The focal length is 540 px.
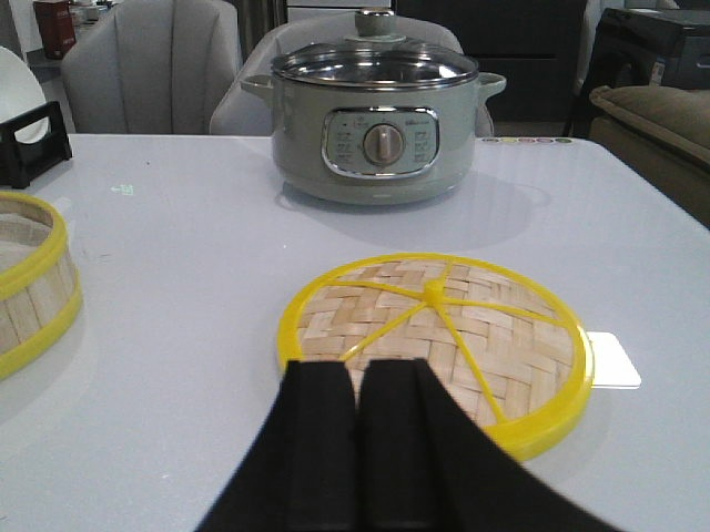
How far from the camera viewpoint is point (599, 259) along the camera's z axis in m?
0.52

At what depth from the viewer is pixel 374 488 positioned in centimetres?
8.0

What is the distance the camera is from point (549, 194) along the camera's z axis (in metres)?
0.67

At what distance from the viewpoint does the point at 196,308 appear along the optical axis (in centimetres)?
44.5

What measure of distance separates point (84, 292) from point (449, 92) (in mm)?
394

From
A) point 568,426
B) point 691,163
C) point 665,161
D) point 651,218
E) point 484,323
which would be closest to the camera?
point 568,426

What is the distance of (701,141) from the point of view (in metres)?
1.20

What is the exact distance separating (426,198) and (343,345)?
1.083 ft

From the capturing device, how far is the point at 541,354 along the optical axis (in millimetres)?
355

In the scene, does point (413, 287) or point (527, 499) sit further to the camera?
point (413, 287)

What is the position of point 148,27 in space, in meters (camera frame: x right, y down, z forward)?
(-0.534, -0.594, 1.447)

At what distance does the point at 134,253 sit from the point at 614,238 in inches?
18.88

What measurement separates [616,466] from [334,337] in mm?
182

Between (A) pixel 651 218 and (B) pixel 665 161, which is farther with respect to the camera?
(B) pixel 665 161

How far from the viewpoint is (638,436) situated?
13.04 inches

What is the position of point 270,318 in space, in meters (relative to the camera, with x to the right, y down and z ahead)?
(-0.065, 0.052, 0.434)

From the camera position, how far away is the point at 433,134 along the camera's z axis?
0.56m

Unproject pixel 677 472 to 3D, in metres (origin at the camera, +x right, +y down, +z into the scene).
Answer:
(0.183, 0.123, 0.309)

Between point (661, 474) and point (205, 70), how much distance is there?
4.469 ft

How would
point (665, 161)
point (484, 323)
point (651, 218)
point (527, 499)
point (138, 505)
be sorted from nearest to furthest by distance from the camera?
1. point (527, 499)
2. point (138, 505)
3. point (484, 323)
4. point (651, 218)
5. point (665, 161)

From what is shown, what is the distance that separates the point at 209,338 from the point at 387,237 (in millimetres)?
224

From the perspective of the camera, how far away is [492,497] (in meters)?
0.07

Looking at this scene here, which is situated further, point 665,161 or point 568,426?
point 665,161
